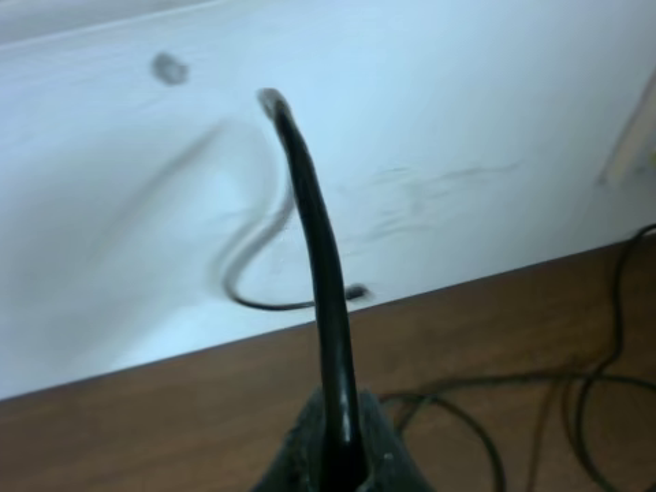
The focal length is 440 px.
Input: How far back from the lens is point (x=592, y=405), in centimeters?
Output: The depth is 42.9 centimeters.
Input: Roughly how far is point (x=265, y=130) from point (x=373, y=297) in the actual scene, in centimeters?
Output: Around 26.8 centimeters.
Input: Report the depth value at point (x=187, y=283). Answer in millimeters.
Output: It's roughly 410 millimeters from the lens.
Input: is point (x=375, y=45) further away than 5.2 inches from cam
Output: yes
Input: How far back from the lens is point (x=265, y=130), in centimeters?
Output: It's about 29.4 centimeters away.
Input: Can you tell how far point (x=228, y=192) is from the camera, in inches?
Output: Somewhere near 13.0 inches.
